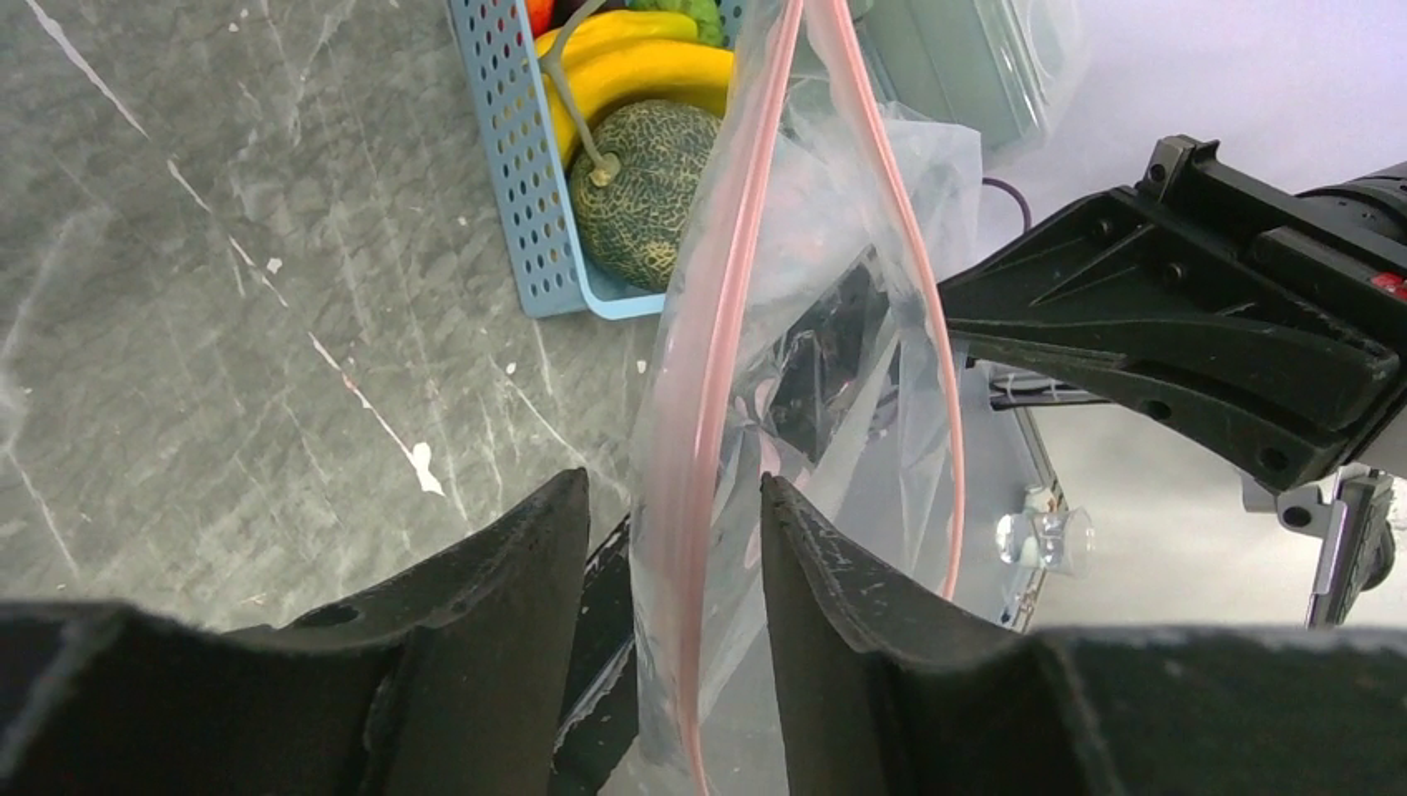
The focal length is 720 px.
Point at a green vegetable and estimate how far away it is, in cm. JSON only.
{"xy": [657, 133], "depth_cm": 41.5}
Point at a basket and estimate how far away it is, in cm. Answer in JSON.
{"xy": [564, 286], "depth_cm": 41.6}
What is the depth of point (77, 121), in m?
0.317
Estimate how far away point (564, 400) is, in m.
0.483
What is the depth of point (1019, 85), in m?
0.542
